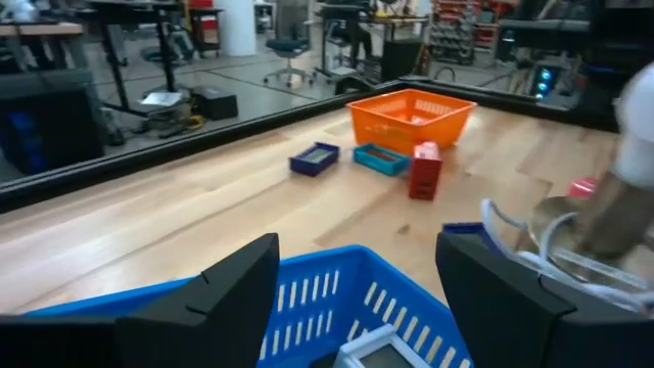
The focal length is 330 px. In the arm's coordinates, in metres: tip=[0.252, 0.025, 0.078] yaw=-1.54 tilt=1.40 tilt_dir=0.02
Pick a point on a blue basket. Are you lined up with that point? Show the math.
Blue basket: pixel (337, 281)
Spot straight below the gripper: below the picture
Gap right in the picture ≈ -0.003 m
Gap up in the picture ≈ 0.044 m
Picture right, in the arm's axes = (cos(yaw), sin(yaw)) = (cos(-1.54), sin(-1.54)) = (0.031, -1.000)
Picture up, in the arm's axes = (-sin(yaw), cos(yaw)) = (1.000, 0.031)
Move = gap right × picture right + gap up × picture up = -0.003 × (0.031, -1.000) + 0.044 × (1.000, 0.031) = (0.044, 0.004) m
Goal = tip + move = (0.252, 0.025) + (0.044, 0.004) = (0.296, 0.029) m
Length of the move = √(0.044² + 0.004²) = 0.044 m
Lined up (within 0.02 m)? 0.044 ≥ 0.02, so no
